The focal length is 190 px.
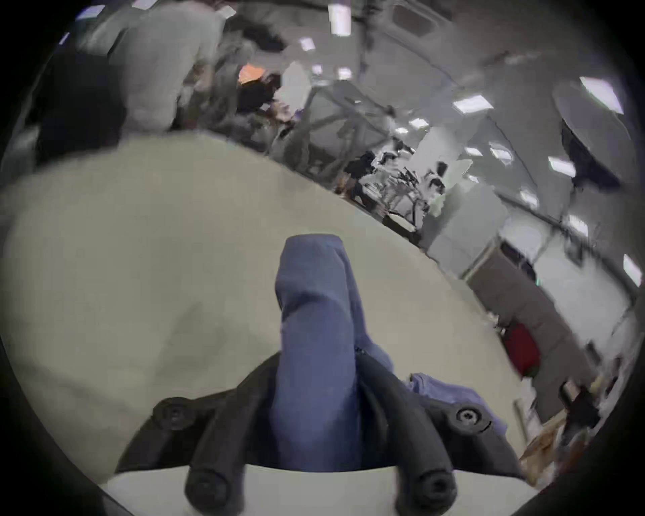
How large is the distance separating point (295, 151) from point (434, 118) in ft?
21.327

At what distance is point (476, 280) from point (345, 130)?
125.8 centimetres

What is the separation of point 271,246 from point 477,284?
134.3cm

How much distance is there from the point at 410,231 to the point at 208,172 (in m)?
2.889

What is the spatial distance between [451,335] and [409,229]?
2692mm

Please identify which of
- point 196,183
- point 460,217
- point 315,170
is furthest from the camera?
point 460,217

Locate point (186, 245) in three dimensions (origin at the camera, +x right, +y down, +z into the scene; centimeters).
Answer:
(-20.5, -2.0, 24.0)

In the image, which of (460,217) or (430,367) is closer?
(430,367)

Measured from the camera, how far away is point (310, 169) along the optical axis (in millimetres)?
1035

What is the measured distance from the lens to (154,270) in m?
0.179

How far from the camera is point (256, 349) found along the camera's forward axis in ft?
0.604

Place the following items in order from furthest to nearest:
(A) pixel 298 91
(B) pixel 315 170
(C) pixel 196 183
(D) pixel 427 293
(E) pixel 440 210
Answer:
(A) pixel 298 91, (E) pixel 440 210, (B) pixel 315 170, (D) pixel 427 293, (C) pixel 196 183

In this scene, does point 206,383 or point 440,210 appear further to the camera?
point 440,210

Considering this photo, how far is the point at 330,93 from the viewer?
699 mm

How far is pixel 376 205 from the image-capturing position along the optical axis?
11.784ft

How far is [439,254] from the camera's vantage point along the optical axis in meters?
2.981

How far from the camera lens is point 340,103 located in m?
0.727

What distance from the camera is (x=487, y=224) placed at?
248.2cm

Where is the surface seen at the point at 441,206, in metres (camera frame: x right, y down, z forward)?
(2.265, -1.001, 3.138)

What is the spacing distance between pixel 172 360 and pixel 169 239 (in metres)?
0.187

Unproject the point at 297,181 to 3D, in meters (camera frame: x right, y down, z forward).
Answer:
(-0.120, -0.364, 0.849)

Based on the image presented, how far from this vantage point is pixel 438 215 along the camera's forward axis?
3.170 metres

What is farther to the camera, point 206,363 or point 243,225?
point 243,225
